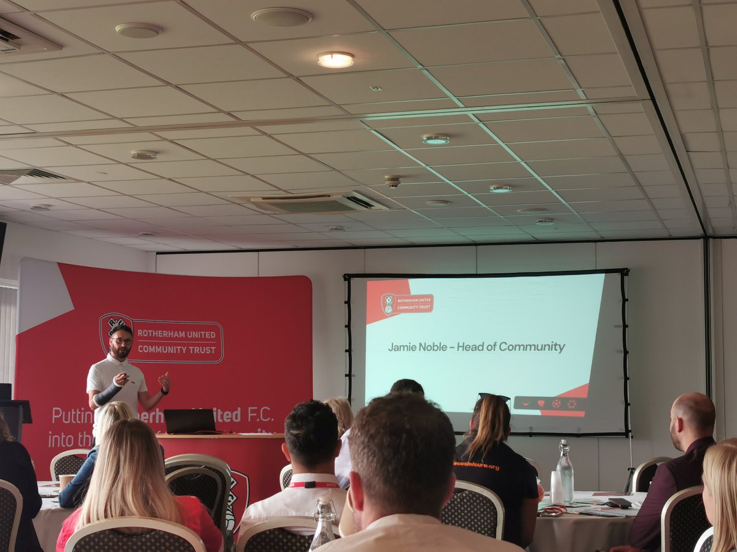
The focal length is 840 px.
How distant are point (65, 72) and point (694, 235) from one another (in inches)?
308

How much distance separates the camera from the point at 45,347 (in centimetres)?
932

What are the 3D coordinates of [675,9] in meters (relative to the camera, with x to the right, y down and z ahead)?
(1.29, -1.12, 3.55)

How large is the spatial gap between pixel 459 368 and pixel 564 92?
629 cm

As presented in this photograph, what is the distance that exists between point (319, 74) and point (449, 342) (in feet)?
21.8

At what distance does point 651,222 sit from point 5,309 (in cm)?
715

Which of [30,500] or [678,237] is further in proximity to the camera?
[678,237]

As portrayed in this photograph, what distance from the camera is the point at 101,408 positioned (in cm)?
734

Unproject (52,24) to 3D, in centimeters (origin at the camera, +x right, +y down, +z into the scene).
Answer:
(-140, -112, 374)

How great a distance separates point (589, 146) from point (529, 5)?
2.58 m

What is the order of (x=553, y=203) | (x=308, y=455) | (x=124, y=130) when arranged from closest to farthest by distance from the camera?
(x=308, y=455) → (x=124, y=130) → (x=553, y=203)

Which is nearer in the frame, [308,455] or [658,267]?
[308,455]

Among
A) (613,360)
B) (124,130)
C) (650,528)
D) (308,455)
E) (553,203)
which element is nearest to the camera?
(308,455)

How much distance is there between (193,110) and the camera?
16.6ft

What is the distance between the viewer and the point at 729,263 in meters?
9.91

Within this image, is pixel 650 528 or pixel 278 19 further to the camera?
pixel 650 528

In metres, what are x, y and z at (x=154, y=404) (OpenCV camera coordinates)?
(-1.91, 1.15, 7.54)

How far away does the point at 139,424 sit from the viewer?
323 cm

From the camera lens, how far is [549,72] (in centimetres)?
436

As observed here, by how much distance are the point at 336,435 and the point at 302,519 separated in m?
0.60

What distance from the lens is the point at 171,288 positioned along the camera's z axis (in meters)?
10.6

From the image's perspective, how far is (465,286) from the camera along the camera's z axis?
10.6 meters

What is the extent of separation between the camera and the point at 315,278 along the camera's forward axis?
450 inches
